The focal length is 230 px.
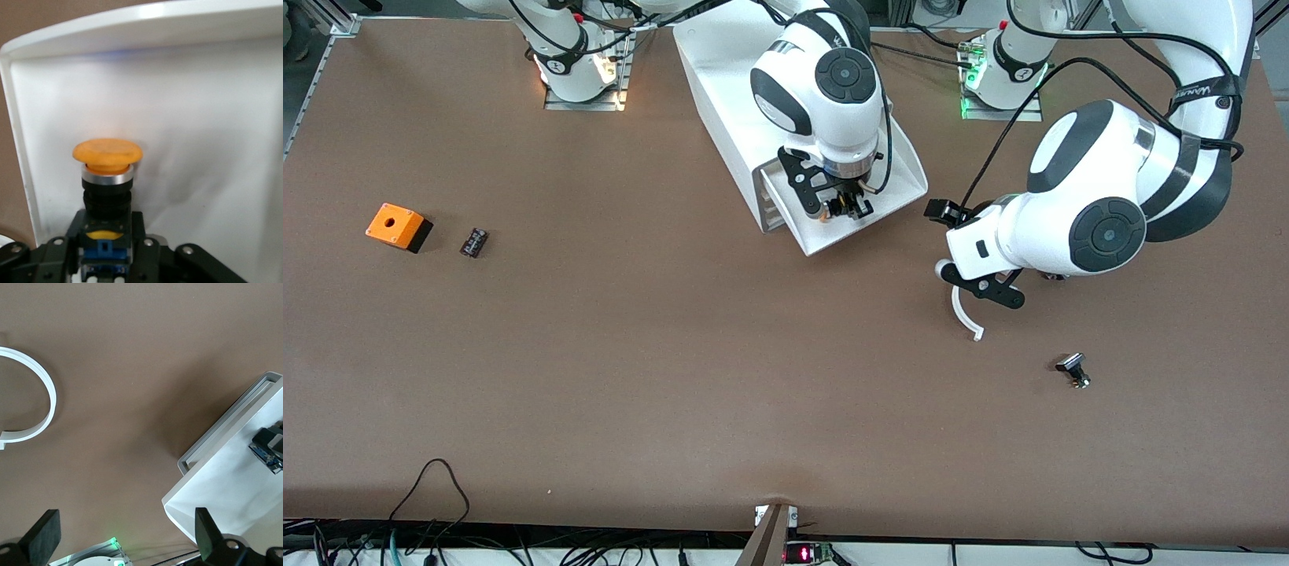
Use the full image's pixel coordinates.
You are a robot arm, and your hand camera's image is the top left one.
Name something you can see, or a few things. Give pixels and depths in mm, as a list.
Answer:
- orange cap [108, 151]: 133 mm
- white drawer floor [219, 130]: 148 mm

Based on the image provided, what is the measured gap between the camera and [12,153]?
1.168 ft

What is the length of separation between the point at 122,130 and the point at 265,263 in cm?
14.9

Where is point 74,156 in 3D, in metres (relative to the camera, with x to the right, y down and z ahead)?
(-0.040, 0.009, 0.132)

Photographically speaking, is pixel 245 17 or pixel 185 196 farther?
pixel 185 196

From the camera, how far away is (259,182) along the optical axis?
16.0 centimetres

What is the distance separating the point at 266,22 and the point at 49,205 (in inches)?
6.64

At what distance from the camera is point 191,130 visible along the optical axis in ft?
0.486

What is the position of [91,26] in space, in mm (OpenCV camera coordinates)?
(-19, -43, 84)

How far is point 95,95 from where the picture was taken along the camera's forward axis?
0.141 metres

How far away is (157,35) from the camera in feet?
0.342

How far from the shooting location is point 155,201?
0.543ft

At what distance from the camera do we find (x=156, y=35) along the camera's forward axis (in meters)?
0.104

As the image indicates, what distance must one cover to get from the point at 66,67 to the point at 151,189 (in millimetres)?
98

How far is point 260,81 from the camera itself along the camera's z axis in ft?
0.455

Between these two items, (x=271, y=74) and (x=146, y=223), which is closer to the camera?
(x=271, y=74)

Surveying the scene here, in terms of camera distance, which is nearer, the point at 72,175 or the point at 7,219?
the point at 72,175

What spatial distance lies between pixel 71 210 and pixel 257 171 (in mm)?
134
